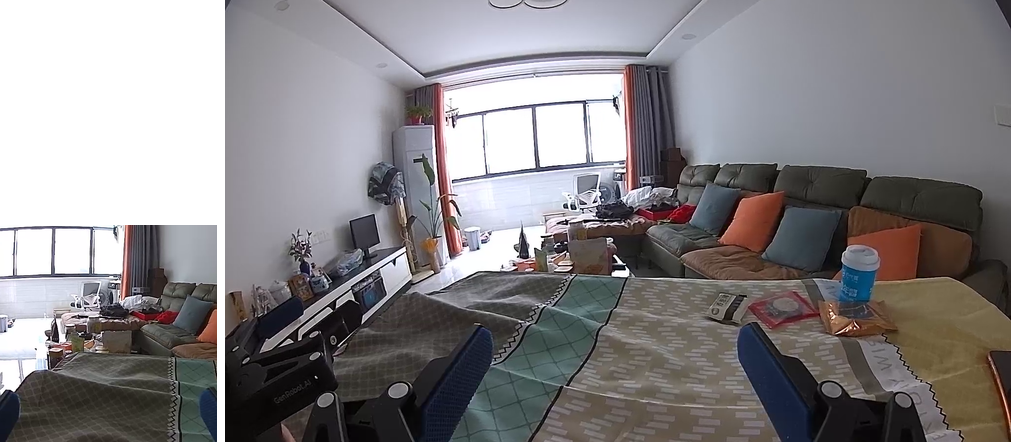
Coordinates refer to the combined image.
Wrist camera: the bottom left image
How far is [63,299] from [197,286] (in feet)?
9.54

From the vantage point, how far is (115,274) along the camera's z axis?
15.457 ft

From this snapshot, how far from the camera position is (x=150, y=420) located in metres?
0.25

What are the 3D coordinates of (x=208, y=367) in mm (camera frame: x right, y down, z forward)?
(188, 65, 389)

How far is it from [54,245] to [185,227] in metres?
2.77

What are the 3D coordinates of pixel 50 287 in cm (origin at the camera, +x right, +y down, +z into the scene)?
(-119.7, -94.2, 446.0)

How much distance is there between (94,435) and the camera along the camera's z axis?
21.1 cm

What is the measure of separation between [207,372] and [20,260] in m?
4.72

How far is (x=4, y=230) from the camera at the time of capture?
403.6 cm

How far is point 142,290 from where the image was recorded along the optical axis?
3418mm

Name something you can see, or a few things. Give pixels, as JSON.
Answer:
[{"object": "cluttered coffee table", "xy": [95, 335]}]

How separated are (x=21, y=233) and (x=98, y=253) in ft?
5.73

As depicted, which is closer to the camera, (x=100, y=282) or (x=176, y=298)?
(x=176, y=298)

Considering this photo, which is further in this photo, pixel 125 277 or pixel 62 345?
pixel 125 277

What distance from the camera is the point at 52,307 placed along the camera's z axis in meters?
4.49

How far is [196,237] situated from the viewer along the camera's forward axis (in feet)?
8.52

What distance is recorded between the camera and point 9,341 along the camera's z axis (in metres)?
3.01

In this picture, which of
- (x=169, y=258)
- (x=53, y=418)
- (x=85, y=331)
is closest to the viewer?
(x=53, y=418)
